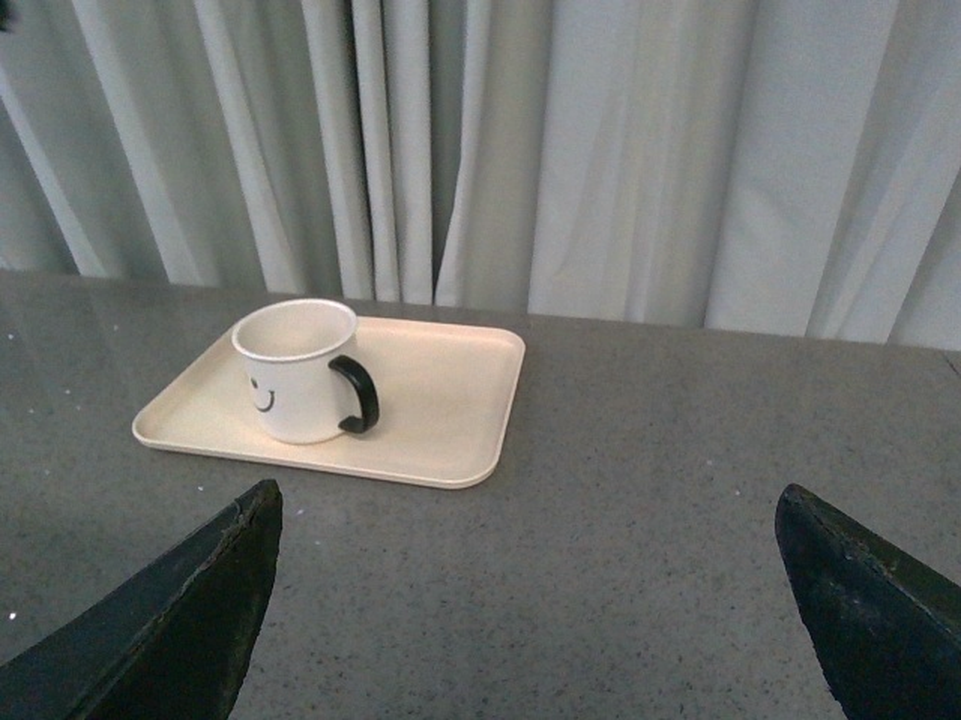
### What forward distance along the tool axis separates the fingertips from the mug at x=295, y=344?
[a] 104.9 cm [b] 36.8 cm [c] 62.1 cm [d] 21.8 cm
b

### How far must I translate sideways so my jaws align with the mug at x=295, y=344?
[a] 16.5 cm right [b] 16.5 cm left
b

